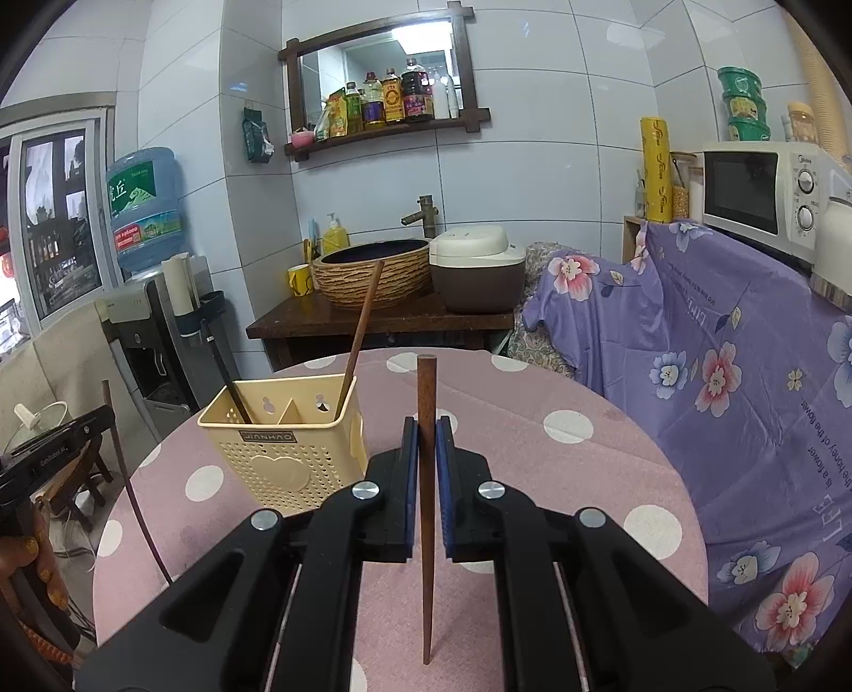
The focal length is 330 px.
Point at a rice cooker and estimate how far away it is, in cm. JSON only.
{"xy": [477, 270], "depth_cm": 71.0}
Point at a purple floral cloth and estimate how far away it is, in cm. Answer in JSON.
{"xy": [690, 342], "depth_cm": 62.0}
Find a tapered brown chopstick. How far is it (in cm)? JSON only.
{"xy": [427, 363], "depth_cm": 11.8}
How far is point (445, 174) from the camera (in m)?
1.07
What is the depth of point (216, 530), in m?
0.28
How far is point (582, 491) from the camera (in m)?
0.30
